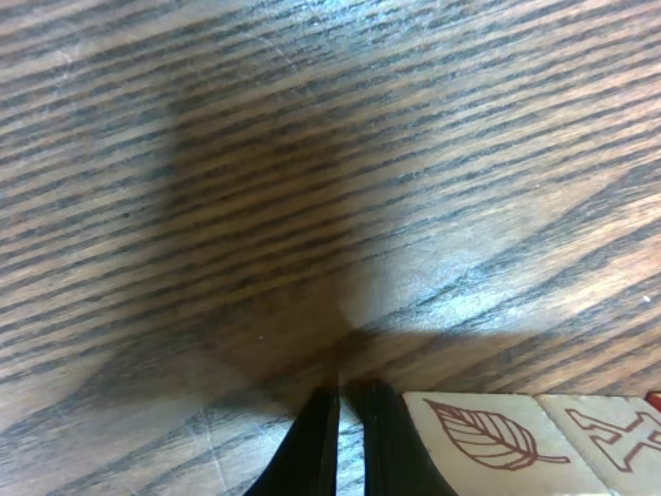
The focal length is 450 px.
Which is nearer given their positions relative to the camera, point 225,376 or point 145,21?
point 145,21

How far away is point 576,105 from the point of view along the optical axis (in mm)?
78

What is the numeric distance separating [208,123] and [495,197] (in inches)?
2.08

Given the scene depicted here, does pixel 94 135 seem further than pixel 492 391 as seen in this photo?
No

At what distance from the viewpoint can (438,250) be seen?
8.6 cm

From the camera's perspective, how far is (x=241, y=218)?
0.08 metres

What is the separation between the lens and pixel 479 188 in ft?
0.27

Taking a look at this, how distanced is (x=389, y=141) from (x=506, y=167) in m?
0.02

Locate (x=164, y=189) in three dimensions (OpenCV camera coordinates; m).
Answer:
(-0.028, -0.010, 0.078)

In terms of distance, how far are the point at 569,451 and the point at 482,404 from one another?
1.8 centimetres

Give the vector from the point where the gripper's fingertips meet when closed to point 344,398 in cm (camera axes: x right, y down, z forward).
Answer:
(0.1, -0.2, 0.0)

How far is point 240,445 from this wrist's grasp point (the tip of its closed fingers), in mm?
23

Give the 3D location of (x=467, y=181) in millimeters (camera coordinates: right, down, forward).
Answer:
(25, -12, 82)

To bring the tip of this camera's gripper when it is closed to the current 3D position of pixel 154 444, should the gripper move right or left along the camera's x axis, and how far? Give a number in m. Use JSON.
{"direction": "left", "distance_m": 0.039}

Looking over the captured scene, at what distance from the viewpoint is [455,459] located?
75 millimetres

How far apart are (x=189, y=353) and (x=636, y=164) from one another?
94mm

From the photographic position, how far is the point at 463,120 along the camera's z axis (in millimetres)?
78

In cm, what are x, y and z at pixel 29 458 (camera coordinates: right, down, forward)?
(-6.2, 4.4, 9.4)

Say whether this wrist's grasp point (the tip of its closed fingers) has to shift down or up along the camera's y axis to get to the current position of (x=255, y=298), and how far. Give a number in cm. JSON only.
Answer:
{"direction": "up", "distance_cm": 2.4}

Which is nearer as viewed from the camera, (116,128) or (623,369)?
(116,128)

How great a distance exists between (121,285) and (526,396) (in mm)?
87

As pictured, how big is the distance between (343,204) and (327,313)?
0.072ft

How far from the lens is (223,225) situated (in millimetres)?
81

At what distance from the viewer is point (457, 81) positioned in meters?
0.08

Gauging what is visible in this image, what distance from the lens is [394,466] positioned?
0.06 meters
